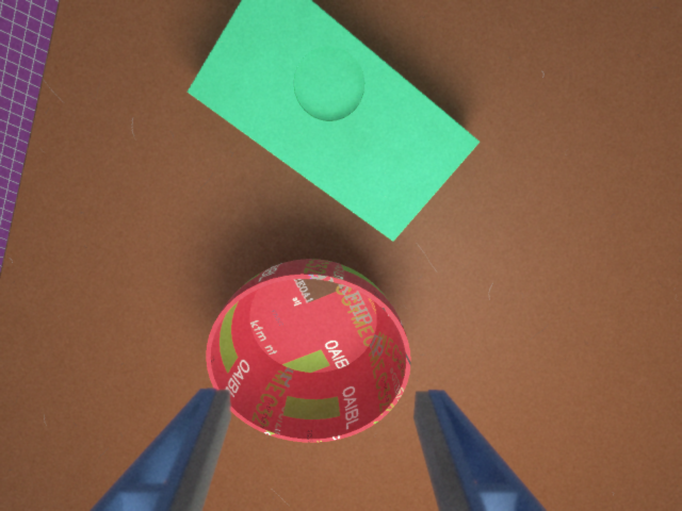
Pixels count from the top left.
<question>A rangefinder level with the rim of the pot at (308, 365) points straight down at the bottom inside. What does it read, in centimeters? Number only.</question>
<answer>6.1</answer>
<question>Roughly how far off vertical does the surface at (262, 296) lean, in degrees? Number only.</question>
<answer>89</answer>
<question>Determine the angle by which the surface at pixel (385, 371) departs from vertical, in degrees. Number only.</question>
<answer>16</answer>
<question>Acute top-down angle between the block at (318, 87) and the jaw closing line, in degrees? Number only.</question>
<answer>36</answer>
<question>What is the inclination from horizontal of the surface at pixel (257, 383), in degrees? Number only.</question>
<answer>72</answer>
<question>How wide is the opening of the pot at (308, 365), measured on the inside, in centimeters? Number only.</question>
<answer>14.2</answer>
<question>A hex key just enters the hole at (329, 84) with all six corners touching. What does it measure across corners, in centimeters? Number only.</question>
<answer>4.4</answer>
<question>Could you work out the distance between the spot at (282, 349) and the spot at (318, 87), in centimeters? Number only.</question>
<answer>22.3</answer>
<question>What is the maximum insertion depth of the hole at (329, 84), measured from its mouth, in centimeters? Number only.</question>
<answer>0.4</answer>
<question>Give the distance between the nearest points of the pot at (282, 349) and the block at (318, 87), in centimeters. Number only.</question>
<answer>3.4</answer>
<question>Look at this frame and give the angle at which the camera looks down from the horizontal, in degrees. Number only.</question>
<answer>66</answer>
